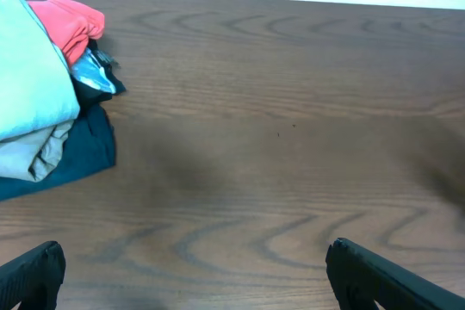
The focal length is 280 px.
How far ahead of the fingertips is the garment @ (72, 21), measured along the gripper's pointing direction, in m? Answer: Around 0.368 m.
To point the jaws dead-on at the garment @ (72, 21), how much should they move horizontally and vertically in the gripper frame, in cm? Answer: Left: 17.7 cm and up: 6.9 cm.
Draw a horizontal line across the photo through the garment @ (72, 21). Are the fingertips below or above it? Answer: Below.
